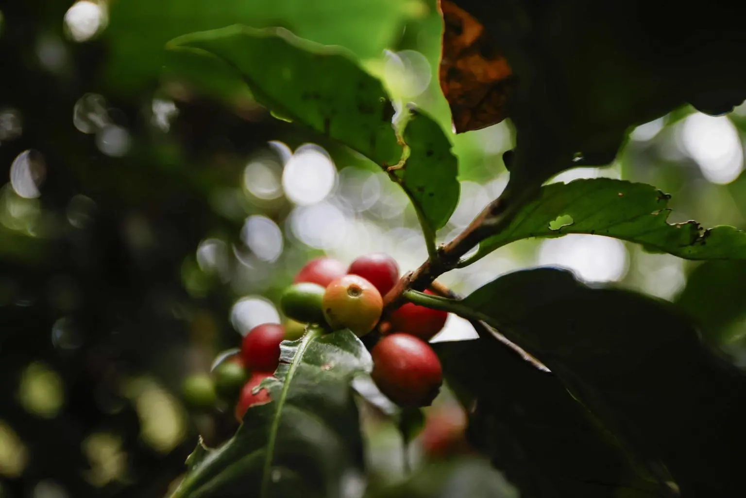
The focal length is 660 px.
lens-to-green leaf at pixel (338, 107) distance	13.0 centimetres.
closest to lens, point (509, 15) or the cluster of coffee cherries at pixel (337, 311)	Point (509, 15).
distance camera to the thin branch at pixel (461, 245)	12.6 centimetres.
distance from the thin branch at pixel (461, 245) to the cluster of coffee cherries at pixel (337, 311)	2.8 centimetres.
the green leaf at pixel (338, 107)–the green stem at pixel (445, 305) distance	4.5 centimetres.
